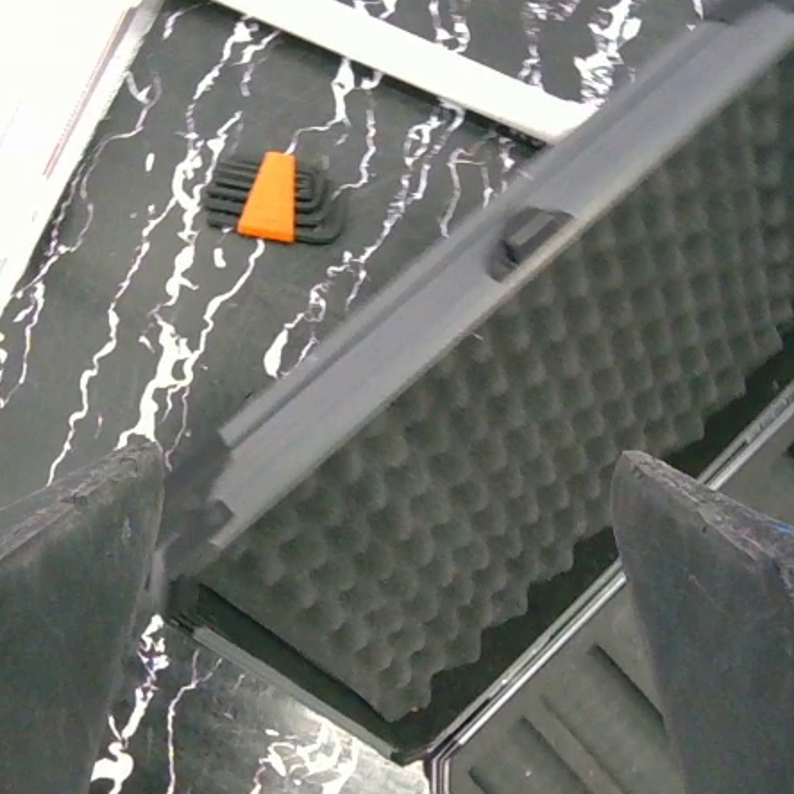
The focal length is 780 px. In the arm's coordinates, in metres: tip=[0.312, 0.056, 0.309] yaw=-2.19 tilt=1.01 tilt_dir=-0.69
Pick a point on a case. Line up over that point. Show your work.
Case: at (617, 319)
Where the gripper would land: (347, 468)
Gap right in the image ≈ 0.115 m
Gap up in the image ≈ 0.064 m
Image right, in the arm's axes = (cos(yaw), sin(yaw)) = (cos(-2.19), sin(-2.19)) = (-0.580, -0.814)
Image up, in the arm's axes = (-sin(yaw), cos(yaw)) = (0.814, -0.580)
Move = gap right × image right + gap up × image up = 0.115 × (-0.580, -0.814) + 0.064 × (0.814, -0.580) = (-0.015, -0.131) m
Goal = tip + move = (0.312, 0.056) + (-0.015, -0.131) = (0.297, -0.075) m
Length of the move = √((-0.015)² + (-0.131)²) = 0.132 m
Lined up already (within 0.02 m)? 0.132 ≥ 0.02, so no
